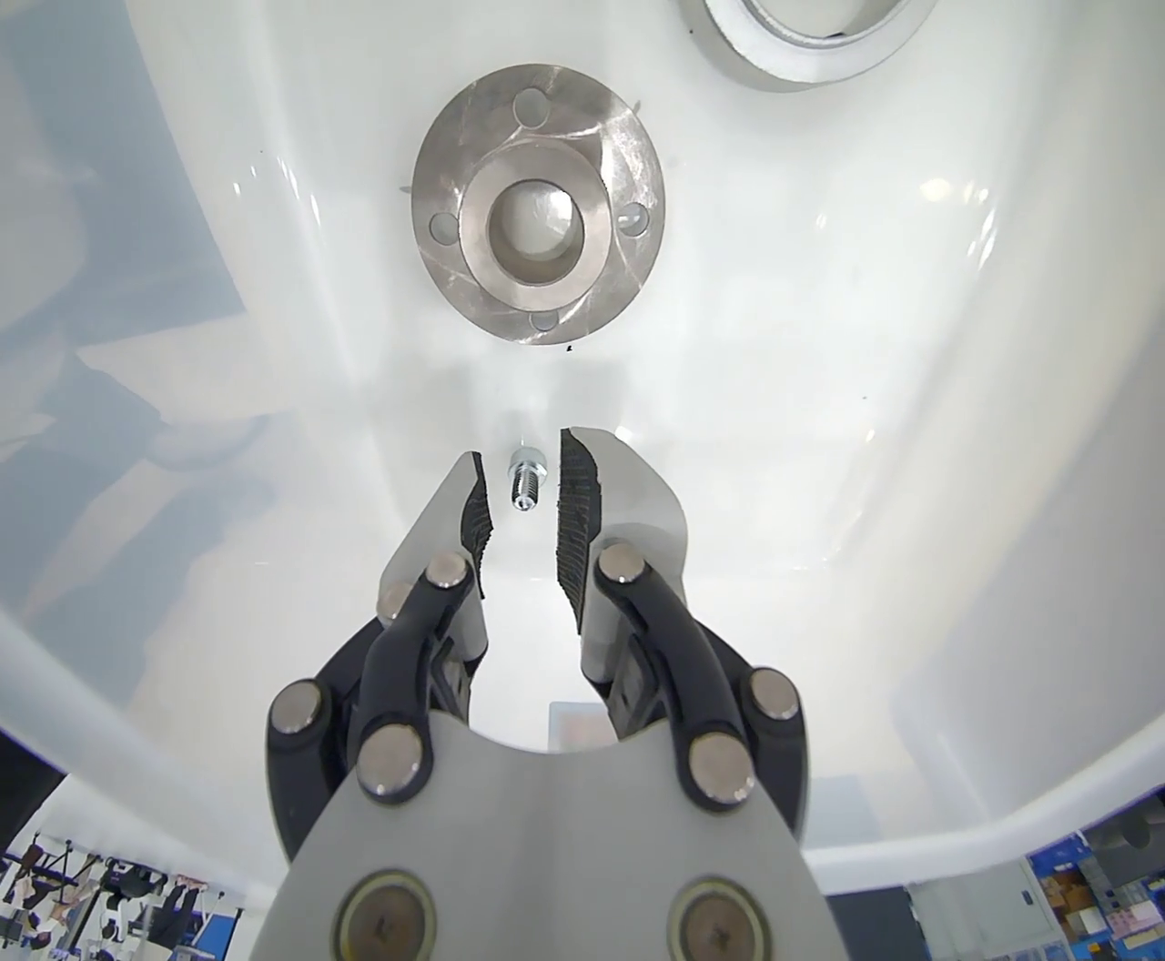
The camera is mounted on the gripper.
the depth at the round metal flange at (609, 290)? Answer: around 10.3 centimeters
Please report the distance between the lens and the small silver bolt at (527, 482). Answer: around 13.5 centimeters
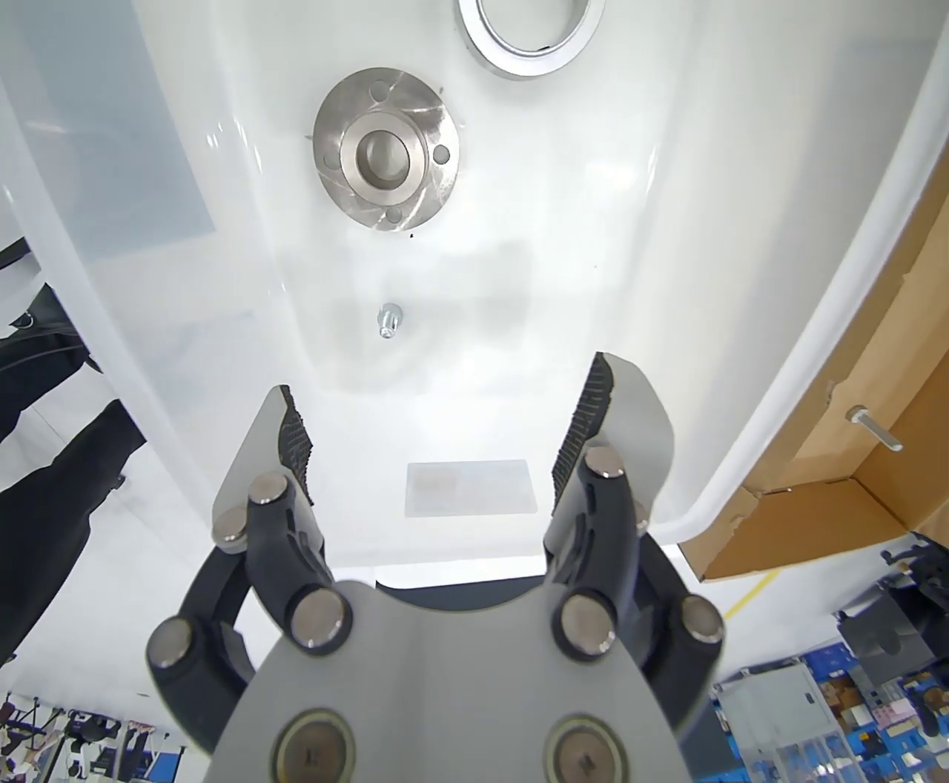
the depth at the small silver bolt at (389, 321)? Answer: around 17.4 centimeters
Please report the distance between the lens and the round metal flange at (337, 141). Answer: around 12.9 centimeters
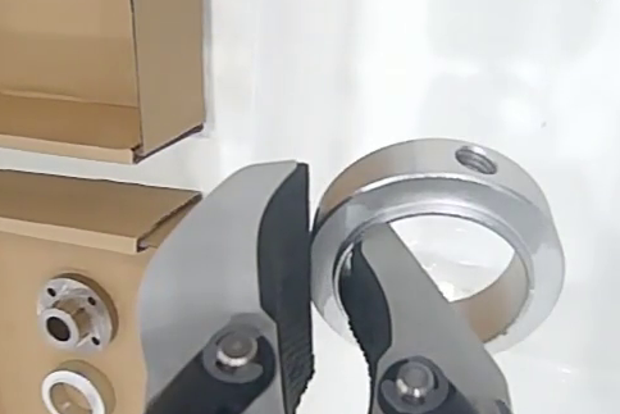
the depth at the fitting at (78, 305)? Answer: around 38.5 centimeters
